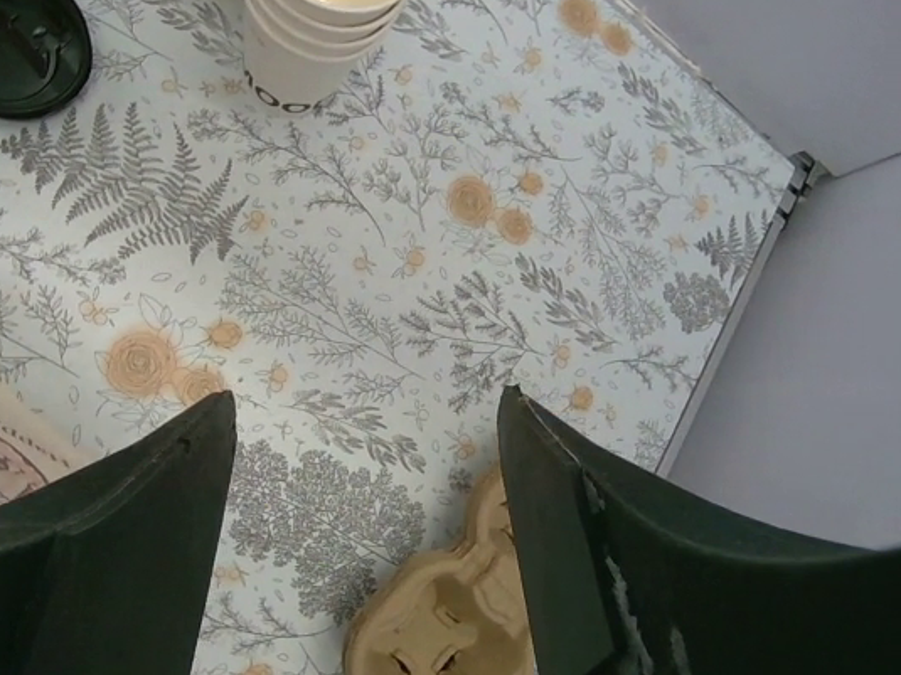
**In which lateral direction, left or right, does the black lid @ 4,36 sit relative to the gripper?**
left

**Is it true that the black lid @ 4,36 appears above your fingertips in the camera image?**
yes

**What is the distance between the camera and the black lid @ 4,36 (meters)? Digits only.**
0.402

